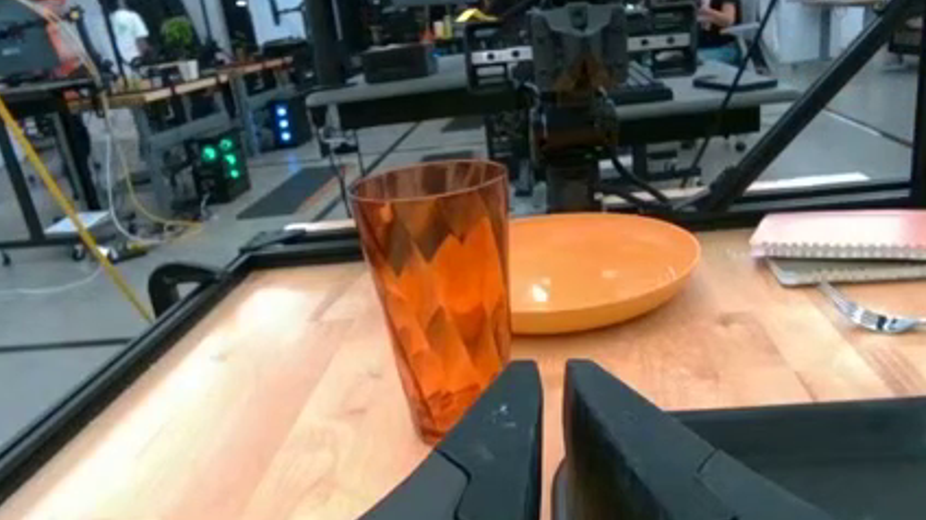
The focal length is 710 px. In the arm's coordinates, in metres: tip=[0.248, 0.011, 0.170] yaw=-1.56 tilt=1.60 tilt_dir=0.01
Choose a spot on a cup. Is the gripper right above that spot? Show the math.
Cup: pixel (433, 293)
Spot straight below the gripper: below the image
Error right in the image: about -0.047 m
Error up in the image: about 0.255 m
Image right, in the arm's axes = (cos(yaw), sin(yaw)) = (cos(-1.56), sin(-1.56)) = (0.011, -1.000)
Image up, in the arm's axes = (-sin(yaw), cos(yaw)) = (1.000, 0.011)
Move = error right * image right + error up * image up = -0.047 * (0.011, -1.000) + 0.255 * (1.000, 0.011) = (0.254, 0.050) m
Goal = tip + move = (0.248, 0.011) + (0.254, 0.050) = (0.502, 0.061) m
Length of the move = sqrt(0.254^2 + 0.050^2) = 0.259 m
Lined up (within 0.02 m)? 0.259 >= 0.02, so no
